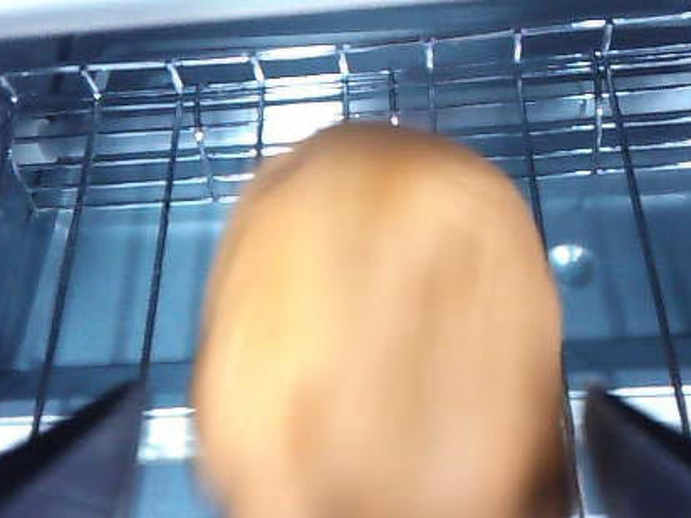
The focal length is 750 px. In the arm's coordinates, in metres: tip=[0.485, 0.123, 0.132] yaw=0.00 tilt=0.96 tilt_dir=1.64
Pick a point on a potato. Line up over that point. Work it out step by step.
Potato: at (386, 374)
Spot straight below the gripper: (373, 398)
Offset right in the image: about 0.006 m
Offset up in the image: about -0.019 m (as if seen from straight overhead; perspective puts the point's pixel above the landing spot)
Image right, in the arm's axes = (cos(yaw), sin(yaw)) = (cos(0.00), sin(0.00)) = (1.000, 0.000)
Image up, in the arm's axes = (-sin(yaw), cos(yaw)) = (0.000, 1.000)
Move = offset right * image right + offset up * image up = 0.006 * (1.000, 0.000) + (-0.019) * (0.000, 1.000) = (0.006, -0.019) m
Goal = tip + move = (0.485, 0.123) + (0.006, -0.019) = (0.491, 0.104) m
Length of the move = sqrt(0.006^2 + (-0.019)^2) = 0.01992 m
Already lined up (within 0.02 m)? 0.01992 < 0.02, so yes
